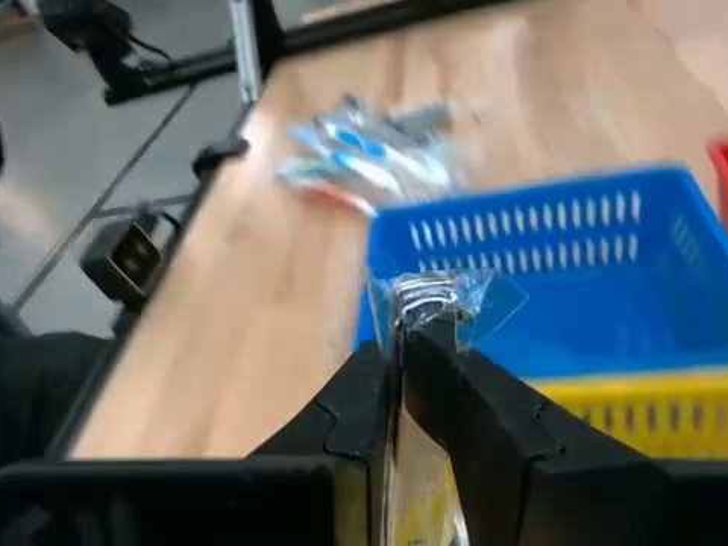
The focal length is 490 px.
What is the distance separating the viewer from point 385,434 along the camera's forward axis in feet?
0.274

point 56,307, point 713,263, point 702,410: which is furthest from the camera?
point 56,307

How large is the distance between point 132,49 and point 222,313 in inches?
22.55

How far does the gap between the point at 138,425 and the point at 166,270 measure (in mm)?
142

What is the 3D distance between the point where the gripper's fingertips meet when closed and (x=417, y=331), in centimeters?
2.0

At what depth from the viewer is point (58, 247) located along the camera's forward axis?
2292 mm

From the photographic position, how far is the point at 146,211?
39.7cm

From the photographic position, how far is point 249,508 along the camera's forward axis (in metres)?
0.034

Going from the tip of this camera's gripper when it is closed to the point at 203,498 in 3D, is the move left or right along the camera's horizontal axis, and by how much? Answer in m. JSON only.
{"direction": "left", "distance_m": 0.021}

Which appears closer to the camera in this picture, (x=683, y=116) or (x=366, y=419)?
(x=366, y=419)

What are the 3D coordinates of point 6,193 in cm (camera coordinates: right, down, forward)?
(-219.5, -48.9, 296.7)

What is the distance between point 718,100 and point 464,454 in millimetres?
389

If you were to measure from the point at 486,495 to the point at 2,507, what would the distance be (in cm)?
6.0

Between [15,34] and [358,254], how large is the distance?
677.0cm

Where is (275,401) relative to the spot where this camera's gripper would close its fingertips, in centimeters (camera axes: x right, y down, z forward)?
(-6.0, 5.2, 16.3)

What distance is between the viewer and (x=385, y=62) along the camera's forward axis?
0.566 metres

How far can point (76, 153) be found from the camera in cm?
311.4

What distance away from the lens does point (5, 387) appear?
2.016ft

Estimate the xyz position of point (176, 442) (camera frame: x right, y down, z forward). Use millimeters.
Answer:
(-105, 94, 271)

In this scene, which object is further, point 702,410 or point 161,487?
point 702,410

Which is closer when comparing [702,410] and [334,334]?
[702,410]

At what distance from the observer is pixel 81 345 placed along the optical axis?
0.665 meters

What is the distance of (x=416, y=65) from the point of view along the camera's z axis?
1.766ft

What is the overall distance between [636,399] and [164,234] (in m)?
0.367

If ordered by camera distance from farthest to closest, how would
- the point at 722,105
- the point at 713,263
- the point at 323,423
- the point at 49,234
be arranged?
the point at 49,234, the point at 722,105, the point at 713,263, the point at 323,423

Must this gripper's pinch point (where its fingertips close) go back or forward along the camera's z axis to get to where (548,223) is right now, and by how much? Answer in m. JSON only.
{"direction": "forward", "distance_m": 0.148}

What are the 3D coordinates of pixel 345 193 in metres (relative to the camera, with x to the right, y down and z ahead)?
(-0.015, -0.064, 0.393)
